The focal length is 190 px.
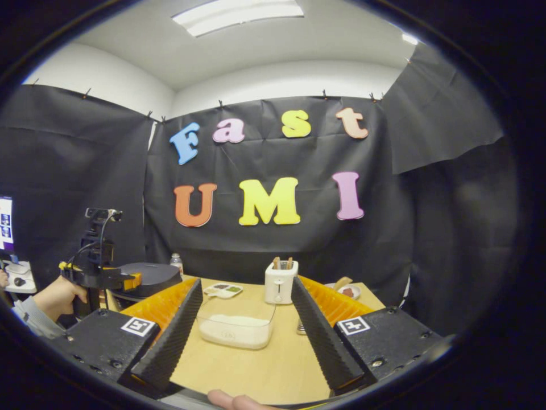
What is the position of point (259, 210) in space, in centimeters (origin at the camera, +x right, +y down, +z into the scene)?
(-7.8, 4.0, 107.2)

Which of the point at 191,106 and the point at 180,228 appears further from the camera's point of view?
the point at 191,106

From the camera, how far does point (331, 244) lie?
1.005 metres

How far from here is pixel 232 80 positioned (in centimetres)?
189.9

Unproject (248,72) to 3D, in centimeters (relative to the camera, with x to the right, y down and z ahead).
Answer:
(-23.8, -208.7, 187.7)

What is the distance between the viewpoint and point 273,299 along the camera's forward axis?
0.619 m

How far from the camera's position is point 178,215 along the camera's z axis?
1.077 m

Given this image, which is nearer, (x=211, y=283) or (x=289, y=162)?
(x=211, y=283)

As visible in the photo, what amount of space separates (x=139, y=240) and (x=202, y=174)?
691 millimetres

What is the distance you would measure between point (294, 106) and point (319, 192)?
30.29 inches

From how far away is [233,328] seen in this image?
317 mm

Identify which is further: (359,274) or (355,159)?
(355,159)

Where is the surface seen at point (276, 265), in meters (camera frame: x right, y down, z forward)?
(0.021, 0.279, 0.717)

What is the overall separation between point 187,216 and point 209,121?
33.24 inches

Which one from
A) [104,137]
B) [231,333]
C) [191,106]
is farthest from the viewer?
[191,106]

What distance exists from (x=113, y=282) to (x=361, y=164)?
1270 mm

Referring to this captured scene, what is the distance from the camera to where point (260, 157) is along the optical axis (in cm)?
113.8

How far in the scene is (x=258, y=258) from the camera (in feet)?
3.311

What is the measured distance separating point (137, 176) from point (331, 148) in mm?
1373

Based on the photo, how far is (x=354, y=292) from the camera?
0.635 metres

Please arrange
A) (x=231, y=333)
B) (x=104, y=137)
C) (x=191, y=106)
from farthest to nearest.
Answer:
(x=191, y=106) > (x=104, y=137) > (x=231, y=333)

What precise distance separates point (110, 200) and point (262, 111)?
50.79 inches

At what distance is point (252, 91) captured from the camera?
5.809 feet
